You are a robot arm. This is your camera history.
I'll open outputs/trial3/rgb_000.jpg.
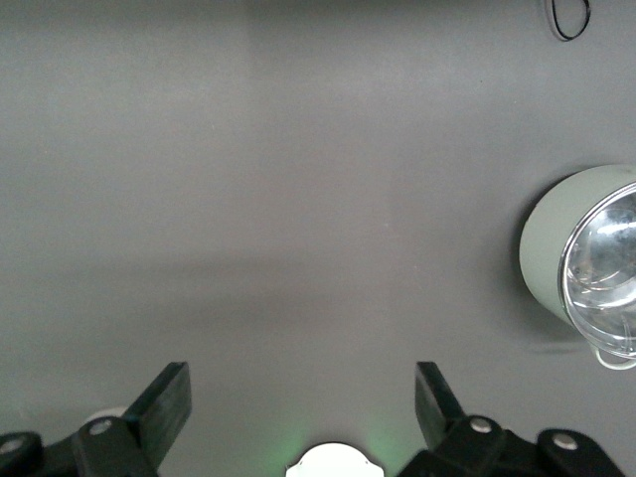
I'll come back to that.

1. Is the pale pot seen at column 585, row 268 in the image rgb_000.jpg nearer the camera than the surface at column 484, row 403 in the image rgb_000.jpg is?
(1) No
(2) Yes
(2) Yes
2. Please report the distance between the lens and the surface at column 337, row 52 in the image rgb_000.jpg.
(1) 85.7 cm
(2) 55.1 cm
(2) 55.1 cm
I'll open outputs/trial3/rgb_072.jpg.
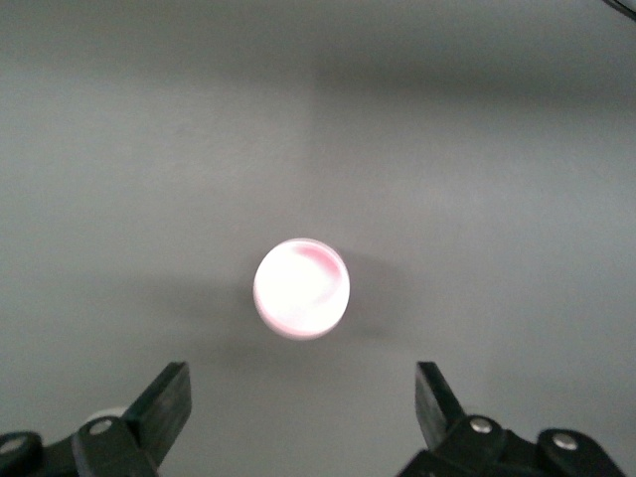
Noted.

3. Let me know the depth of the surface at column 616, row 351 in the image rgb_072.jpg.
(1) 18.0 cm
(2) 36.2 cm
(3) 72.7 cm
(2) 36.2 cm
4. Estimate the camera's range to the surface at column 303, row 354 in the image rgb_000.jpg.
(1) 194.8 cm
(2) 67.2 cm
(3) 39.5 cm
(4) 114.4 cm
(2) 67.2 cm
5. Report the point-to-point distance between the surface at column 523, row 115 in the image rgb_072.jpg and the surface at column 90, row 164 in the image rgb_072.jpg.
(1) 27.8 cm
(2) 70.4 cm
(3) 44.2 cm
(3) 44.2 cm
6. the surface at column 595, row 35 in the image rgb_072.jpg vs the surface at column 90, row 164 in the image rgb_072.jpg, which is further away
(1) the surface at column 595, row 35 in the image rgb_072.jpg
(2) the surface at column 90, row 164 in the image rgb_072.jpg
(2) the surface at column 90, row 164 in the image rgb_072.jpg
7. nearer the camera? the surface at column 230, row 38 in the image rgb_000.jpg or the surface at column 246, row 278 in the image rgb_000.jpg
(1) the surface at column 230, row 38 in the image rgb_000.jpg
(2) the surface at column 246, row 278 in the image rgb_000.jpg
(1) the surface at column 230, row 38 in the image rgb_000.jpg
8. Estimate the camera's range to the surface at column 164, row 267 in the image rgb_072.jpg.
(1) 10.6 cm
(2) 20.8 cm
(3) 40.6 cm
(3) 40.6 cm
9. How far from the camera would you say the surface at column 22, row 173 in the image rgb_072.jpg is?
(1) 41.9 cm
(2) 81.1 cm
(1) 41.9 cm
